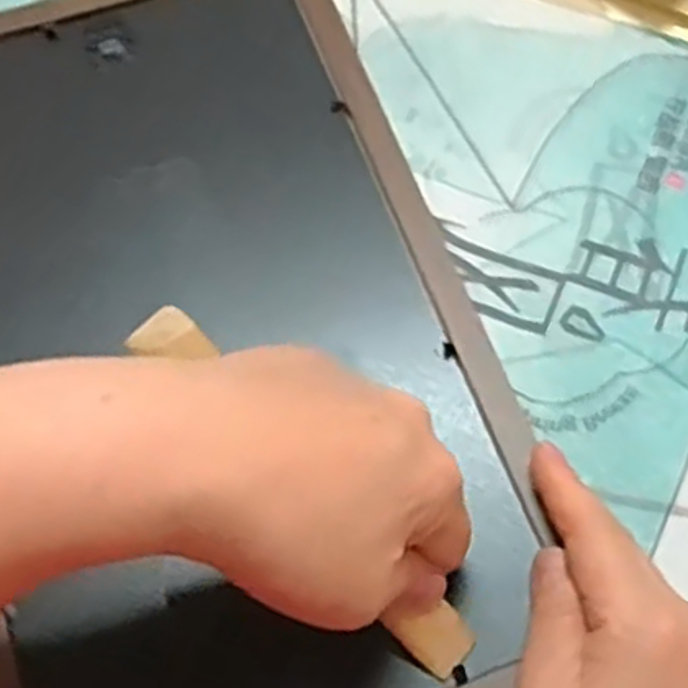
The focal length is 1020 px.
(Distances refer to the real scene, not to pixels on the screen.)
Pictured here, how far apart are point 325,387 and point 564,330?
0.546 ft

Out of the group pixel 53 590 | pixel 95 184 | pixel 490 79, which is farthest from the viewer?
pixel 490 79

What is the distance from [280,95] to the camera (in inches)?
17.47

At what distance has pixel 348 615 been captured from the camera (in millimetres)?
274

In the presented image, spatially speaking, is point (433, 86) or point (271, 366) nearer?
point (271, 366)

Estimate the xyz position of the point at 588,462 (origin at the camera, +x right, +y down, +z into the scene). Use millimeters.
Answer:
(98, 47, 398)

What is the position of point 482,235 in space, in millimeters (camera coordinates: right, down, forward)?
(62, -48, 454)

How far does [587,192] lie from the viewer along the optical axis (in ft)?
1.514

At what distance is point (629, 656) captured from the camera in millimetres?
287

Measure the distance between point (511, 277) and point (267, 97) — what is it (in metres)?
0.127

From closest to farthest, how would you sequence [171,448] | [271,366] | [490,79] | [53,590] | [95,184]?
[171,448]
[271,366]
[53,590]
[95,184]
[490,79]

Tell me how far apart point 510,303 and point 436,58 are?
144mm

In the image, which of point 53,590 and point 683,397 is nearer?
point 53,590

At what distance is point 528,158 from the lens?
1.551 feet

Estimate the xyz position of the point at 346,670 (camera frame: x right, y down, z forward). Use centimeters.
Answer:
(0.1, 11.1, 34.2)

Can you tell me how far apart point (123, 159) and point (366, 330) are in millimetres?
128

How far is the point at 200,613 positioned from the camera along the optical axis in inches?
13.91

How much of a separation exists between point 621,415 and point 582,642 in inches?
5.02

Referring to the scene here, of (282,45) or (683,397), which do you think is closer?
(683,397)

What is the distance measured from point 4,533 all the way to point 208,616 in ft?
0.433

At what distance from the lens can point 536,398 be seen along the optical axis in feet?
1.350

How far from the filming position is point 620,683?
11.25 inches

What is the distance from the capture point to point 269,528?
0.853ft
